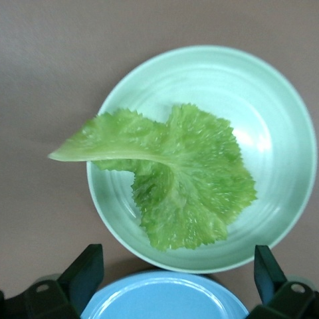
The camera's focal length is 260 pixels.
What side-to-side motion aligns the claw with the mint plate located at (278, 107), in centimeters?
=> That's 8.4 cm to the right.
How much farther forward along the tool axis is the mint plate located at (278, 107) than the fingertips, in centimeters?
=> 7.2 cm or so.
